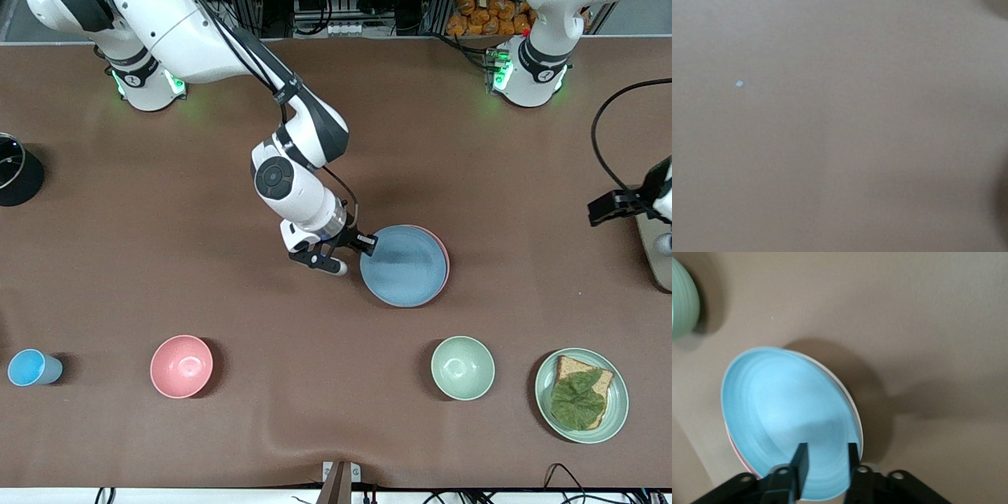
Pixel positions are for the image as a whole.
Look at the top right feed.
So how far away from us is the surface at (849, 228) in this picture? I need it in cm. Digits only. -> 54.8
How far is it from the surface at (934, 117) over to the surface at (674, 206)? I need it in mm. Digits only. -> 307
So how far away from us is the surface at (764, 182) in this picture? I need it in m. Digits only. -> 0.541
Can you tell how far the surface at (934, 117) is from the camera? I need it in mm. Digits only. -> 523
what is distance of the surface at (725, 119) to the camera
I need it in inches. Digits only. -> 20.9
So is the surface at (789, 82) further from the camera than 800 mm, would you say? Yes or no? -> no
